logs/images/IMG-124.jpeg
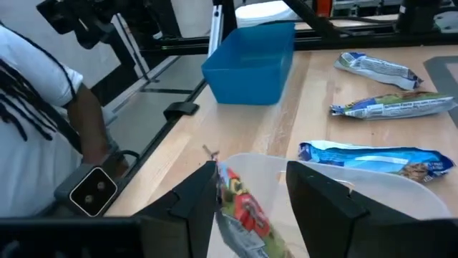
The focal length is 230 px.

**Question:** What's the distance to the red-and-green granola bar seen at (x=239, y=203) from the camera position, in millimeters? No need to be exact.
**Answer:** 95mm.

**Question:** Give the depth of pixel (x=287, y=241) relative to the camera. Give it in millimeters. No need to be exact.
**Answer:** Estimated at 205mm.

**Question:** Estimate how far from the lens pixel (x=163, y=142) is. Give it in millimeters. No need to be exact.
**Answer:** Around 347mm.

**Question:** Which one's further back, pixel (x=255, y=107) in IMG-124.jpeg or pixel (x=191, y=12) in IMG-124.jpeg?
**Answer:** Pixel (x=191, y=12) in IMG-124.jpeg is the farther one.

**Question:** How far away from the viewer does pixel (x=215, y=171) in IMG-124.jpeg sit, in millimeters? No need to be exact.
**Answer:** Maybe 94mm.

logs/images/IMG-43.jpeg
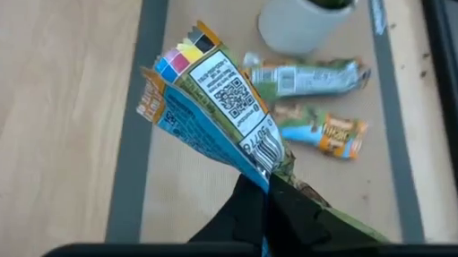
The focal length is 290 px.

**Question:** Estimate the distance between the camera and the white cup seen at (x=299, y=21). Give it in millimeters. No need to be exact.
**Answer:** Close to 260mm.

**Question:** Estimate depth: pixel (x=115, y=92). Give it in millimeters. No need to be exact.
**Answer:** I'd estimate 257mm.

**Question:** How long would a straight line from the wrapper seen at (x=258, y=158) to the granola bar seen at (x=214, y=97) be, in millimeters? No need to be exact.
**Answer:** That's roughly 24mm.

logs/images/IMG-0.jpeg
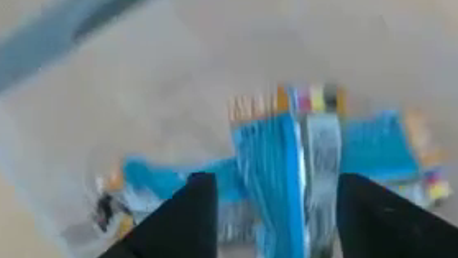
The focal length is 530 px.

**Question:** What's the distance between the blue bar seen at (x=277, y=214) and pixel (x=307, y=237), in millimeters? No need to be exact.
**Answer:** Best guess: 13mm.

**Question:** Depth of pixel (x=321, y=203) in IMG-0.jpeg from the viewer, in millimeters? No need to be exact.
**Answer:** 188mm or so.

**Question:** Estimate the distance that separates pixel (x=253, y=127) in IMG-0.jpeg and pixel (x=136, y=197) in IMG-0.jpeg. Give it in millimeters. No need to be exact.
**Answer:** Looks like 51mm.

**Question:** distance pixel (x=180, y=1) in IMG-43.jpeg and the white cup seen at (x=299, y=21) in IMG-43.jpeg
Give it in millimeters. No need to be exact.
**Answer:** Roughly 126mm.

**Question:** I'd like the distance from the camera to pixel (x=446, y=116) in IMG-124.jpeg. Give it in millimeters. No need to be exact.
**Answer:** That's 276mm.

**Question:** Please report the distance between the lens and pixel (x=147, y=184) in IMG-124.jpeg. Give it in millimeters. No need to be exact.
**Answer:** 288mm from the camera.

